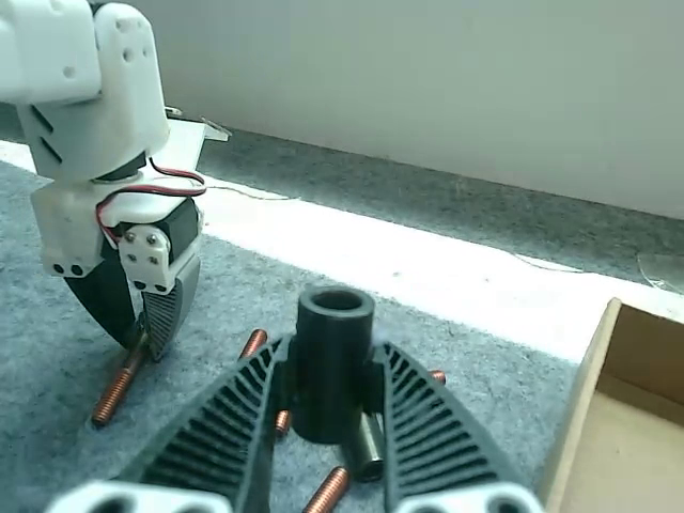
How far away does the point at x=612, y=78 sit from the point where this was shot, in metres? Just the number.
0.380

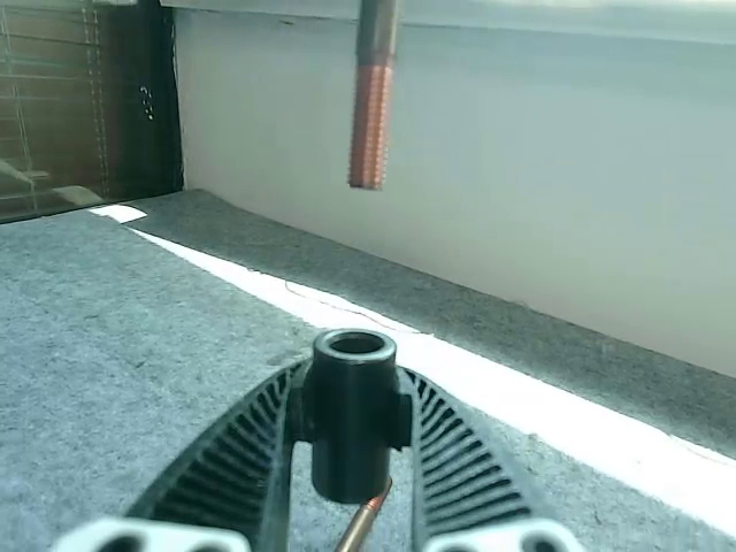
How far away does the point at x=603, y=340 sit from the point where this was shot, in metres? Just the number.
0.457

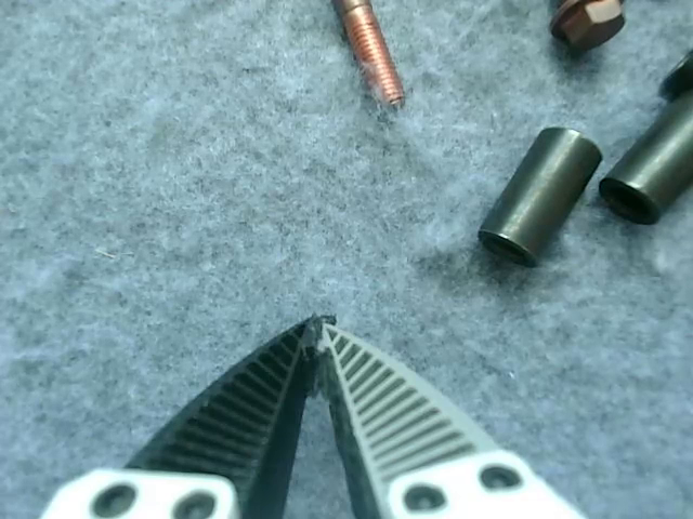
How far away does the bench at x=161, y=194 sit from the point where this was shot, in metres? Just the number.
0.146

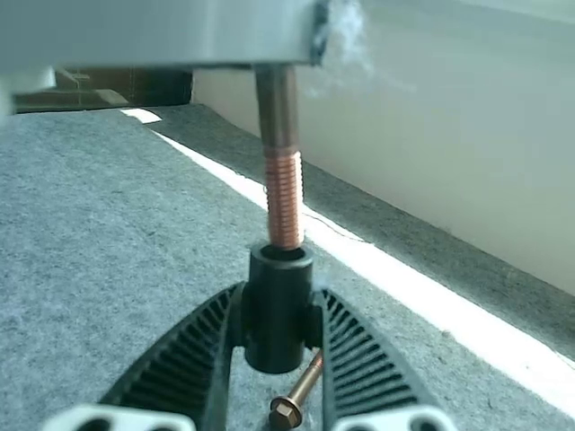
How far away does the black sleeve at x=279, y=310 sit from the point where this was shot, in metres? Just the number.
0.118

